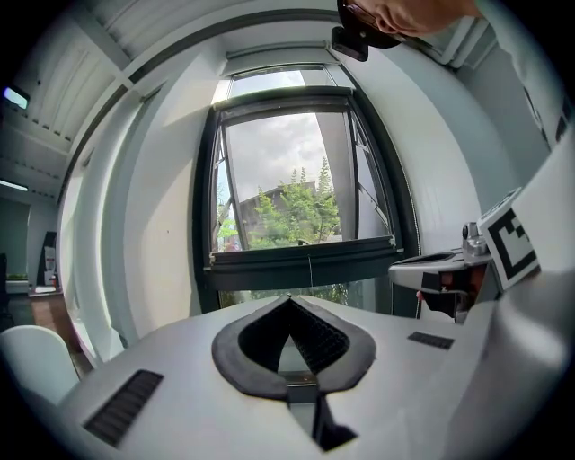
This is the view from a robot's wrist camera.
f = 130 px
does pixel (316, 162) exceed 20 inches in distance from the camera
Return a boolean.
true

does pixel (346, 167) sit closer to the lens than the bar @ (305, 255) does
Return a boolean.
false

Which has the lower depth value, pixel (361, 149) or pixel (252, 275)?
pixel (252, 275)

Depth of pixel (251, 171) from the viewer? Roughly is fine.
26 inches

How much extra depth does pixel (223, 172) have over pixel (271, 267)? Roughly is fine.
8 inches

